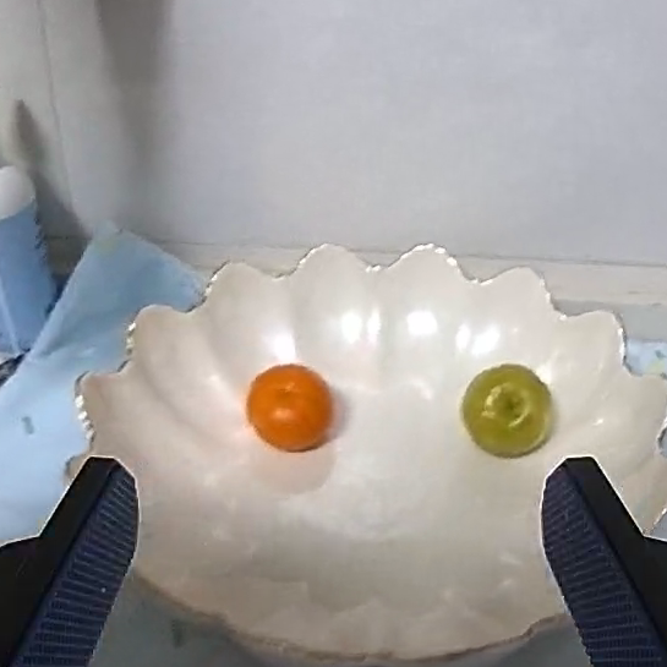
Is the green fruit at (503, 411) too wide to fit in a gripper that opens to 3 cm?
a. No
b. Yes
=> b
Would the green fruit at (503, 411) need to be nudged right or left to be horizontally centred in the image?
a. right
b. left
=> b
